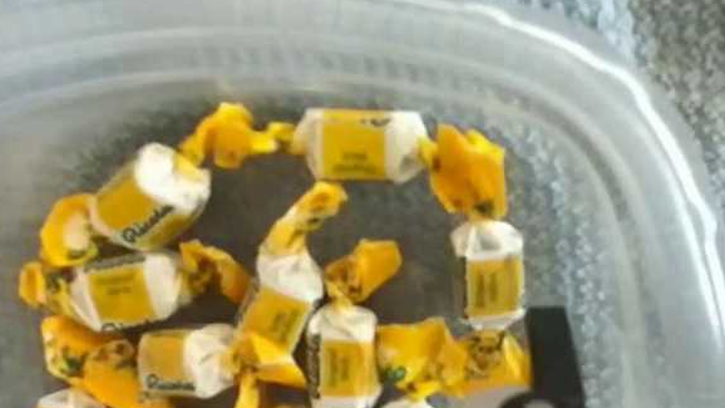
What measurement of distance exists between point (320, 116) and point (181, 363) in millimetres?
59

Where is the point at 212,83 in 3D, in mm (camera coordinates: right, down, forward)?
(-29, -24, 196)

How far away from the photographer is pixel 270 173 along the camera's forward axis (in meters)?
0.202

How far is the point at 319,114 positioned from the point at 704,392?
0.093 m

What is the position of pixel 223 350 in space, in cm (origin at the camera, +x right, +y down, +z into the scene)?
(-2.8, 3.0, 19.4)

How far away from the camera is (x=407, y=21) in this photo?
0.177 m

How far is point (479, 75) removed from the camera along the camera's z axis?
179 millimetres

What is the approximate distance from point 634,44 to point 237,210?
9.1cm

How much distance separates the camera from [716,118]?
17.6cm

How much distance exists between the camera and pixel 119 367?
0.681 feet

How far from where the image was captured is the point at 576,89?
0.568 ft

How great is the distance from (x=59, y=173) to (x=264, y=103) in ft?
0.162

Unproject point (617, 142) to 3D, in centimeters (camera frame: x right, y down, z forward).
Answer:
(4.9, -1.2, 17.3)

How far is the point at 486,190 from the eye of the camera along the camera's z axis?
0.176 meters

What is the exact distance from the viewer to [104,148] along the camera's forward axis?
0.209 metres

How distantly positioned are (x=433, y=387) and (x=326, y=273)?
0.105 feet

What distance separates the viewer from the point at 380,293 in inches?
7.80
